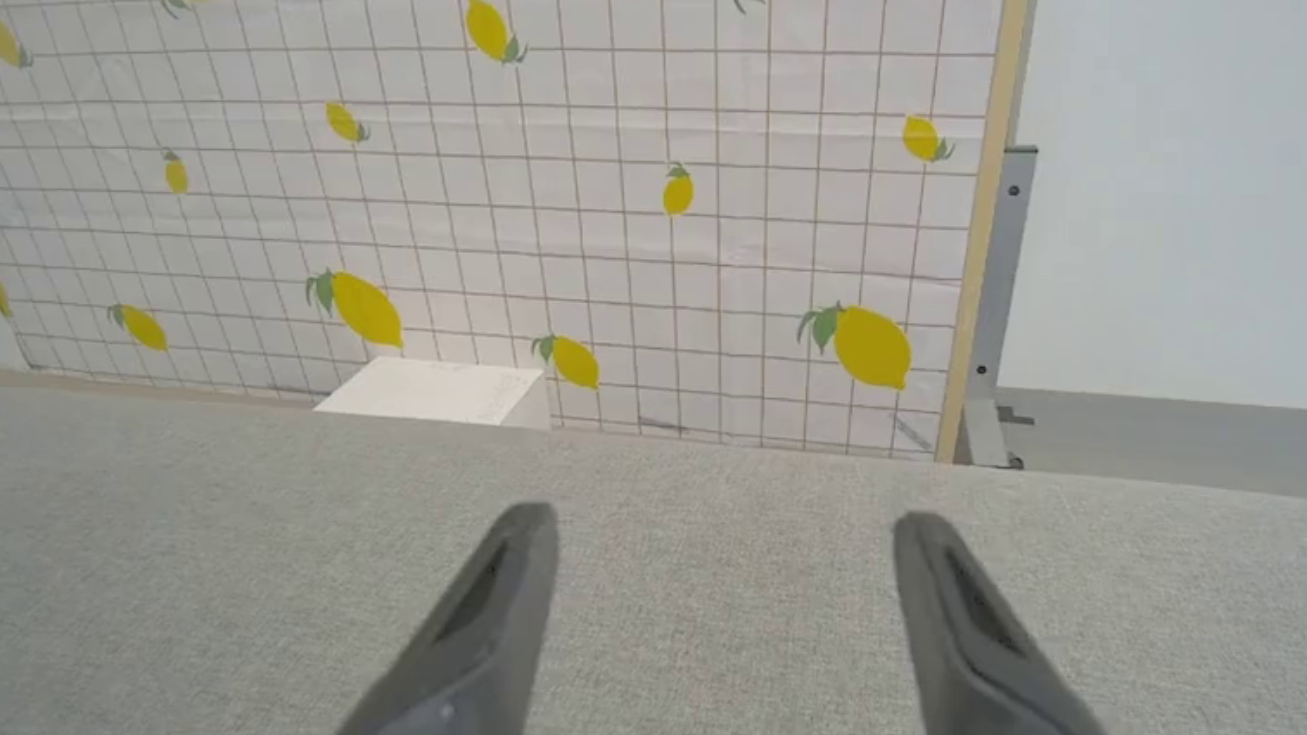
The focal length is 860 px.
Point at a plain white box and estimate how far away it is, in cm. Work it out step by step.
Position in the image: (433, 389)
Edges: (345, 382), (548, 400)
Size in the image = √((548 − 345)² + (400 − 382)²) = 204 px
Actual size ≈ 24.1 cm
Distance = focal length × actual size ÷ size in the image = 860 × 24.1 ÷ 204 = 101.6 cm
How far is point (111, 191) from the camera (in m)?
1.001
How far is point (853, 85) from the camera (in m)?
0.769
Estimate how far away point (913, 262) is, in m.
0.840
